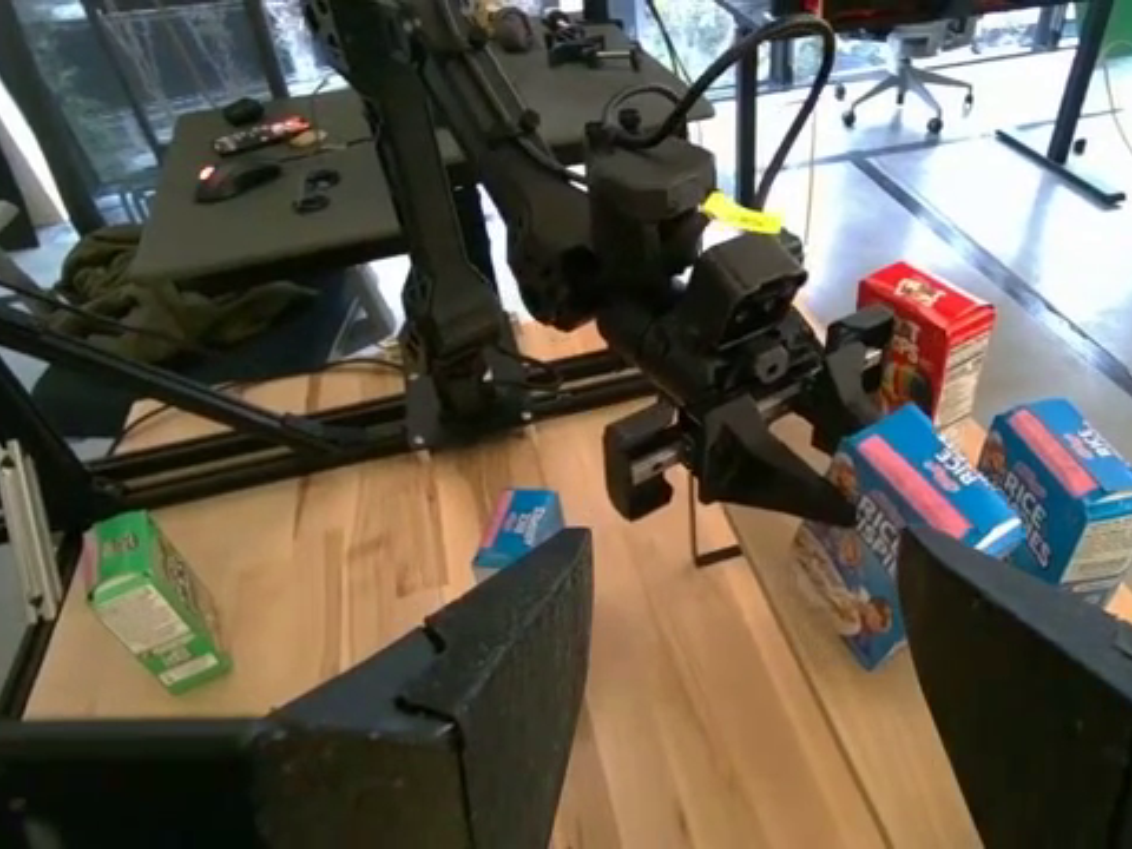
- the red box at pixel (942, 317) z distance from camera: 44.8 cm
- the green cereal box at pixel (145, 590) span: 13.7 cm
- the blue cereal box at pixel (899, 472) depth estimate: 30.8 cm
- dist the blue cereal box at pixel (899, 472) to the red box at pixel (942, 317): 17.5 cm
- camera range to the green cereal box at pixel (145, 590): 50.7 cm
